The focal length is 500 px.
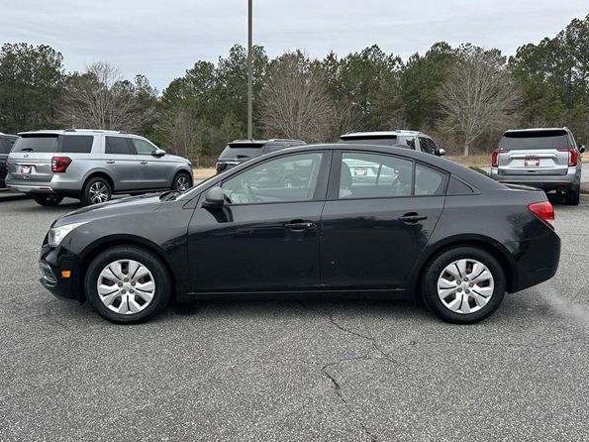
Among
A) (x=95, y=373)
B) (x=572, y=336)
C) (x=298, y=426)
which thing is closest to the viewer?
(x=298, y=426)

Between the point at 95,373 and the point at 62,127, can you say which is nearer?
the point at 95,373

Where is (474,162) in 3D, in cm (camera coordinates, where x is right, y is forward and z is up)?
(1367, 3766, 447)

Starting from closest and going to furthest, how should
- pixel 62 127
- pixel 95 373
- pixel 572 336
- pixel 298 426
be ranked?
pixel 298 426 < pixel 95 373 < pixel 572 336 < pixel 62 127

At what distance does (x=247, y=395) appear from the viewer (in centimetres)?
307

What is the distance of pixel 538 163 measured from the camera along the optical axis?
431 inches

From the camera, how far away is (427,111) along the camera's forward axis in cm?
5317

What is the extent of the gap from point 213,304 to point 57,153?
7907 millimetres

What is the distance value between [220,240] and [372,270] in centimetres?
132

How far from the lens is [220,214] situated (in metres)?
4.21

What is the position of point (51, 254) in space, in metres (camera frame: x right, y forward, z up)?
(-2.10, 4.28, -0.29)

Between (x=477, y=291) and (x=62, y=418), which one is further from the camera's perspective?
(x=477, y=291)

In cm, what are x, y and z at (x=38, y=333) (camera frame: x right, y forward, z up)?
(-211, 408, -93)

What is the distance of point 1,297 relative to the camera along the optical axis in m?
5.02

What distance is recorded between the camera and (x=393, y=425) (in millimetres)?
2749

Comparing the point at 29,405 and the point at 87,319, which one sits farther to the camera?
the point at 87,319

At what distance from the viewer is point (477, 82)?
42548 mm

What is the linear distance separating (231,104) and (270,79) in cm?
1546

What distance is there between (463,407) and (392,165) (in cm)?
216

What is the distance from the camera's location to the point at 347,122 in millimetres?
46025

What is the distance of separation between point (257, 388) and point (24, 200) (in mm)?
12843

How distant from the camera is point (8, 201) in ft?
44.2

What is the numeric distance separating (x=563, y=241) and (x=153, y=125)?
45615 mm
